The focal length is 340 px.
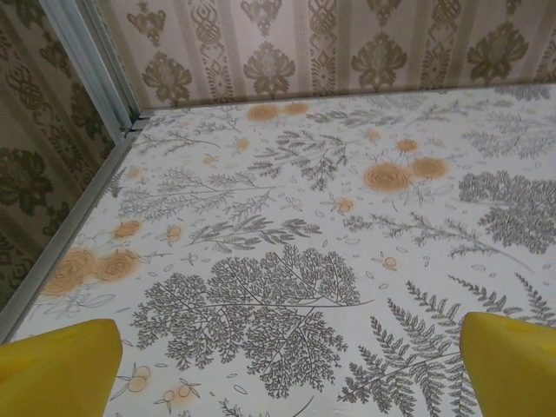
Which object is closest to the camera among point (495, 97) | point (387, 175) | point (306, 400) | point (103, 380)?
point (103, 380)

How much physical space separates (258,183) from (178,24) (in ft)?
0.802

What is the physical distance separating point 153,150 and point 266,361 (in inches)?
10.78

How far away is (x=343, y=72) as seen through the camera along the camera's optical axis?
1.444 feet

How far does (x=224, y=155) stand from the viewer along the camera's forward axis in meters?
0.360

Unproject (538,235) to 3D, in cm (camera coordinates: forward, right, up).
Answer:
(24.6, 18.9, -2.0)

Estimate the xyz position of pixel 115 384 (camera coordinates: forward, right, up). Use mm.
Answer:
(204, -101, -107)

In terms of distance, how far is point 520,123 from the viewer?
344 millimetres

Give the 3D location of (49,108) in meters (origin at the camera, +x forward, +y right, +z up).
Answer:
(0.374, -0.258, 0.113)

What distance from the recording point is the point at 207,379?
201 millimetres

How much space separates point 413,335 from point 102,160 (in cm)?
43.6

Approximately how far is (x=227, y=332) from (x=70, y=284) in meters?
0.137

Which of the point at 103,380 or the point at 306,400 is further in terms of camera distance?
the point at 306,400

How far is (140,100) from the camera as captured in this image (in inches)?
19.23

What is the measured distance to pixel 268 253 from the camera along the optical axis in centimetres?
26.2

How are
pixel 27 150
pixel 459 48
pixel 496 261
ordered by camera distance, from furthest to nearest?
pixel 459 48 → pixel 27 150 → pixel 496 261

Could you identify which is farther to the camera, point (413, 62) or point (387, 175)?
point (413, 62)

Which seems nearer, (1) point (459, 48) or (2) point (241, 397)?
(2) point (241, 397)

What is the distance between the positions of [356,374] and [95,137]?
43.0 centimetres

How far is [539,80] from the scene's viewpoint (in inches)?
16.88

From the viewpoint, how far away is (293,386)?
193 millimetres

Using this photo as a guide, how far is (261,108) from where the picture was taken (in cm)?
42.2

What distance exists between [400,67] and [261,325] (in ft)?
1.217
